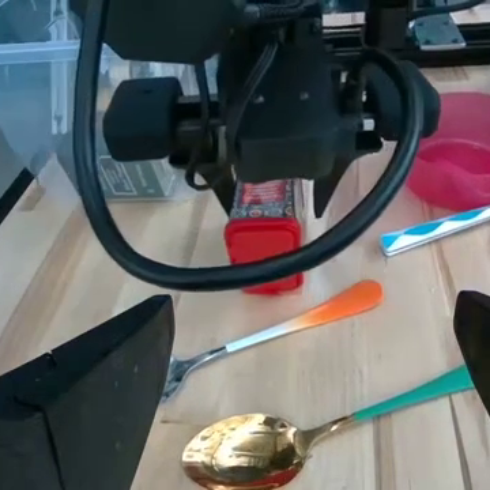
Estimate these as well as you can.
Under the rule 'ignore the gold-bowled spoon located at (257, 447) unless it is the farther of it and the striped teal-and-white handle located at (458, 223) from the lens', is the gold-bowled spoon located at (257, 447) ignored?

yes

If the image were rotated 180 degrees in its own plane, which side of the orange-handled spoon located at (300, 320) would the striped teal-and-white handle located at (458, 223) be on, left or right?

left

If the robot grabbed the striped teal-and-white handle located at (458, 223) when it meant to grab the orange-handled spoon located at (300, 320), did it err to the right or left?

right

